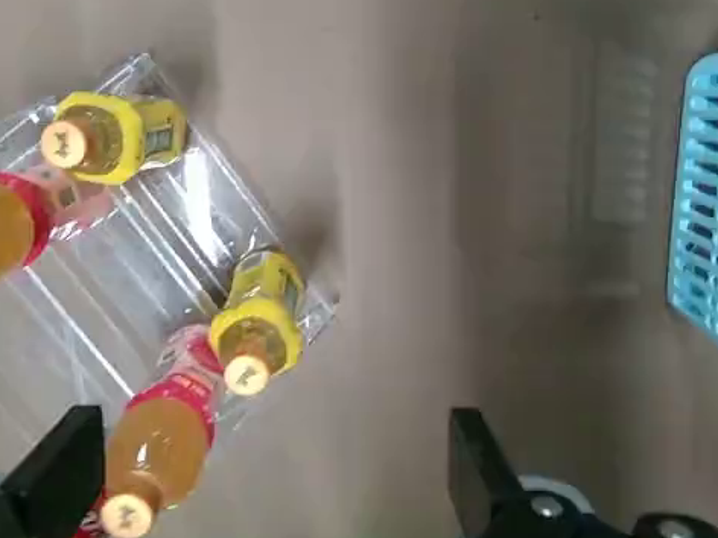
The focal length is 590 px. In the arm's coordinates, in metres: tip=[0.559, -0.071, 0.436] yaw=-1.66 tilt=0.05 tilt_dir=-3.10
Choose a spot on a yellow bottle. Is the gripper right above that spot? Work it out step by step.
Yellow bottle: pixel (101, 137)
Spot straight below the gripper: (307, 198)
Gap right in the picture ≈ -0.128 m
Gap up in the picture ≈ 0.067 m
Picture right, in the arm's axes = (cos(yaw), sin(yaw)) = (cos(-1.66), sin(-1.66)) = (-0.089, -0.996)
Picture up, in the arm's axes = (-sin(yaw), cos(yaw)) = (0.996, -0.089)
Move = gap right * picture right + gap up * picture up = -0.128 * (-0.089, -0.996) + 0.067 * (0.996, -0.089) = (0.078, 0.122) m
Goal = tip + move = (0.559, -0.071) + (0.078, 0.122) = (0.637, 0.051) m
Length of the move = sqrt(0.078^2 + 0.122^2) = 0.145 m
Lined up (within 0.02 m)? 0.145 >= 0.02, so no
